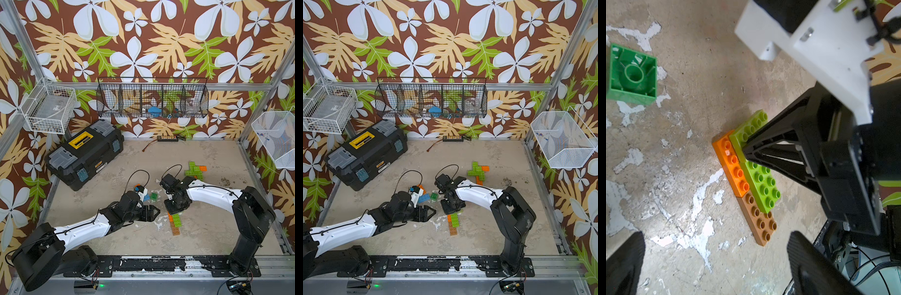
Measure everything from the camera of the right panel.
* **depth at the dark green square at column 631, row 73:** 4.7 in
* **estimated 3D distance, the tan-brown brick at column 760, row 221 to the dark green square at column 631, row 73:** 7.4 in
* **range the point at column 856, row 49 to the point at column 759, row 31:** 2.1 in
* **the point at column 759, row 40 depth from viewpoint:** 4.0 in
